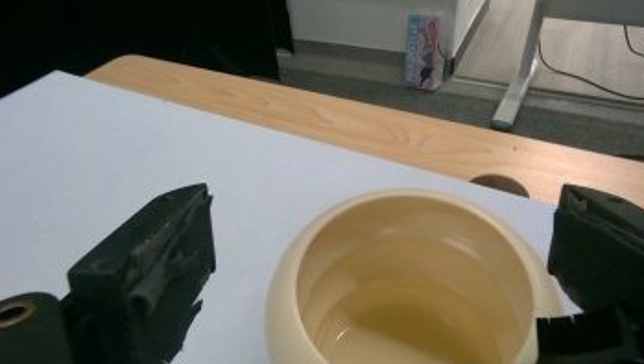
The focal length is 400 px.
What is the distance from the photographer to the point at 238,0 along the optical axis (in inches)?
51.42

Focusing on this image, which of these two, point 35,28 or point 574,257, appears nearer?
point 574,257

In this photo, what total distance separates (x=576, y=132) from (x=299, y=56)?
1198mm

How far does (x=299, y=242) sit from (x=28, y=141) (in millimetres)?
392

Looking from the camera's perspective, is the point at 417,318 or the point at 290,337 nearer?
the point at 290,337

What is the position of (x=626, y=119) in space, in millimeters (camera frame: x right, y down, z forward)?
(1052, -217, 1326)

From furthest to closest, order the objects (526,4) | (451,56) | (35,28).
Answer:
(526,4) → (451,56) → (35,28)

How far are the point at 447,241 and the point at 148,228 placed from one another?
131 mm

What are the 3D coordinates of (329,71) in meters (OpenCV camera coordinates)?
(0.034, -0.482, 1.754)

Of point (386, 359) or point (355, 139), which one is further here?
point (355, 139)

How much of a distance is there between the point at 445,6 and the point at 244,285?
4.884 ft

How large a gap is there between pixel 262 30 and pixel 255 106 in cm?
98.8

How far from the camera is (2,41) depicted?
1.01 m

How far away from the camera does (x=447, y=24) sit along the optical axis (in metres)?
1.50

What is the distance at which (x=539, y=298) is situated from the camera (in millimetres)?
120

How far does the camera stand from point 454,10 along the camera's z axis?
145.1 centimetres

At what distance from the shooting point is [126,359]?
6.6 cm

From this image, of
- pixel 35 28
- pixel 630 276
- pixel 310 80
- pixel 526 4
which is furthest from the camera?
pixel 526 4

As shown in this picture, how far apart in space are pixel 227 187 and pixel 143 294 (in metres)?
0.26

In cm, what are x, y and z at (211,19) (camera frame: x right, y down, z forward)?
(-37.9, -55.8, 140.1)

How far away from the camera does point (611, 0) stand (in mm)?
1213

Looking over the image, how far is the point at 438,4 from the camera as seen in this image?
4.826ft

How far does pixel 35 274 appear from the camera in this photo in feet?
0.93
